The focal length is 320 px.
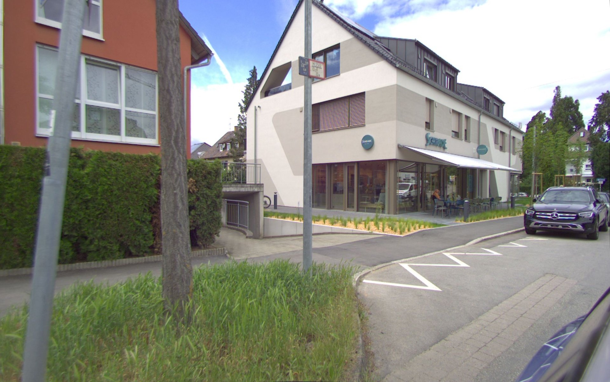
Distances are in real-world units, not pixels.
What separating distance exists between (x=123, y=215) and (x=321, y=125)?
14812 millimetres

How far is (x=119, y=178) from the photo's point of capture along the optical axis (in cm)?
526

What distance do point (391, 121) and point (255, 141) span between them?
1101 cm

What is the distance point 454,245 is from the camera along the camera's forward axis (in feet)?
27.6

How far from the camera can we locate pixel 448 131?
63.4 ft

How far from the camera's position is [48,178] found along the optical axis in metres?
4.76

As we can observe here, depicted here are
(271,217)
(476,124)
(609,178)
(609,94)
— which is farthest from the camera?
(609,94)

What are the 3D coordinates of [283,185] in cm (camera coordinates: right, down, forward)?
(-117, -11, 2111)

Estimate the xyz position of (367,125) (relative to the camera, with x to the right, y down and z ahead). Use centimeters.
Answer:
(343, -309, 1636)

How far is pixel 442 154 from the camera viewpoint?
51.3 ft

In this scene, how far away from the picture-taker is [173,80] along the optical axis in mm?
2397

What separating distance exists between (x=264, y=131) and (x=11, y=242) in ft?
61.3

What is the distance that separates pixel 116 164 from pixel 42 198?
1.09 m

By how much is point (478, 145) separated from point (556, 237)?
15.4 m

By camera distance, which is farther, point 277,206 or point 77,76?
point 277,206

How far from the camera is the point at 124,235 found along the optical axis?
5.43 metres

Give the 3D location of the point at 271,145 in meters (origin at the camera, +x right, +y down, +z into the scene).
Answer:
(-2.04, -2.83, 21.99)

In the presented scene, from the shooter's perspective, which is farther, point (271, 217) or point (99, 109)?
point (271, 217)

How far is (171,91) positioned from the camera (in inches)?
94.2

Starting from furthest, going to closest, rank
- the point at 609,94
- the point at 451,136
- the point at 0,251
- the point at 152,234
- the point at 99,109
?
the point at 609,94, the point at 451,136, the point at 99,109, the point at 152,234, the point at 0,251

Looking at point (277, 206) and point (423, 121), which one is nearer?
point (423, 121)

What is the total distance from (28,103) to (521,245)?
42.7 feet

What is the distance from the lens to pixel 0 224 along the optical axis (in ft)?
14.7
